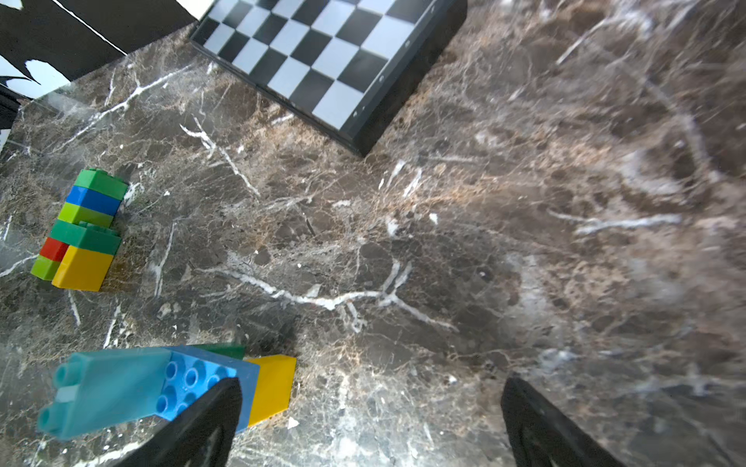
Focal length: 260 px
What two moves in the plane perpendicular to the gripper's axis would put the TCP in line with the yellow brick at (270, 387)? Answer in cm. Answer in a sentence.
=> To center the yellow brick at (270, 387) on the tool axis, the gripper moves 6.4 cm left and 6.5 cm down.
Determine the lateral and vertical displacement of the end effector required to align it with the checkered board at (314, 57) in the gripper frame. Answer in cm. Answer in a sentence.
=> To line the gripper up with the checkered board at (314, 57) in its own frame, it should move 4.9 cm left and 11.8 cm up.
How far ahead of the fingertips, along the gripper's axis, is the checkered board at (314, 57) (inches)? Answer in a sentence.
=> Moving straight along its axis, the tool tip reaches the level of the checkered board at (314, 57) after 8.1 in.
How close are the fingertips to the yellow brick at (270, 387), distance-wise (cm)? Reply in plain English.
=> Straight-line range from the fingertips to the yellow brick at (270, 387): 10.3 cm.
